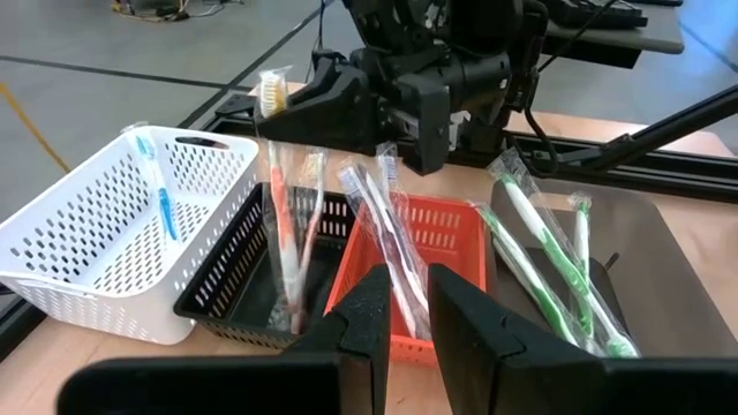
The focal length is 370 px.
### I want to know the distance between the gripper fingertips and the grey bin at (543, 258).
It measures 25.2 centimeters.

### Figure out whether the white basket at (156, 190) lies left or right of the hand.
Left, as far as I can tell.

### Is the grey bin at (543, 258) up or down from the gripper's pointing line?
Shift down.

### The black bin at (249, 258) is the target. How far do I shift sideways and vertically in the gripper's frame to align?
Go 12.6 centimeters left and 10.7 centimeters down.

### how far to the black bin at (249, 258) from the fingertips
It measures 27.4 centimeters.

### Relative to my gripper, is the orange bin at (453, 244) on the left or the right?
Right, as far as I can tell.

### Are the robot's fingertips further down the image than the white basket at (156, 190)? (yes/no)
Yes.

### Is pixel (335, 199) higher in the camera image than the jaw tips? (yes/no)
Yes.

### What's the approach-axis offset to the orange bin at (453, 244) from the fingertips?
I'd say 23.8 centimeters.

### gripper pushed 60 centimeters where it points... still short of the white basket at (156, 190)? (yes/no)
No.

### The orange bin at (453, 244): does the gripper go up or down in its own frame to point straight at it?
Move the gripper down.

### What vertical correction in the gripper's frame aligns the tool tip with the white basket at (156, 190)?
You'd move 5.1 centimeters down.

